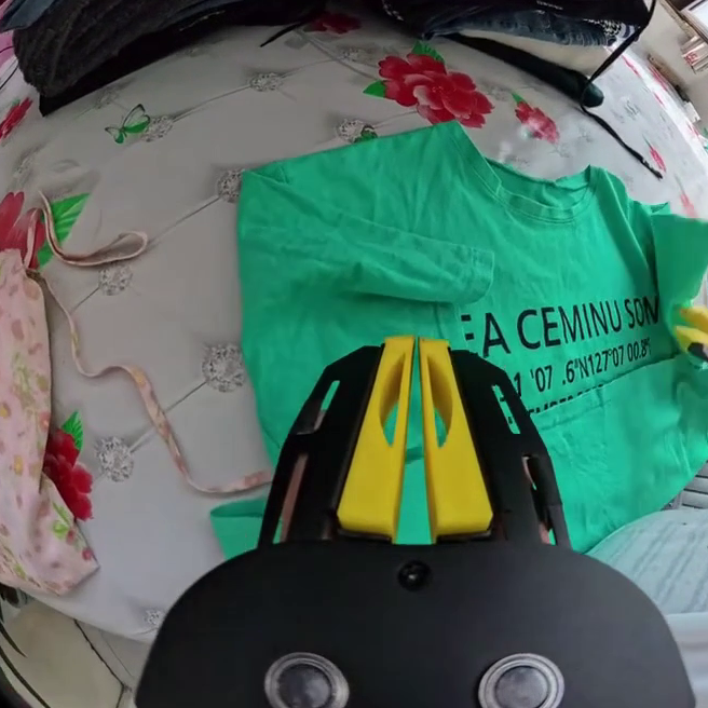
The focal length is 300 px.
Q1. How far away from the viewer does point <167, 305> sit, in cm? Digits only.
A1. 21.0

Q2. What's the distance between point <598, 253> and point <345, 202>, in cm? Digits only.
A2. 31.1

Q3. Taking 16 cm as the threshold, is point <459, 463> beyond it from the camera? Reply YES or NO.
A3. NO.

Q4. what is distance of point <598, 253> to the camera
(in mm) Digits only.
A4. 280

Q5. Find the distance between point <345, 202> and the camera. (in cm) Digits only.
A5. 23.3

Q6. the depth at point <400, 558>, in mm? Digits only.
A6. 50

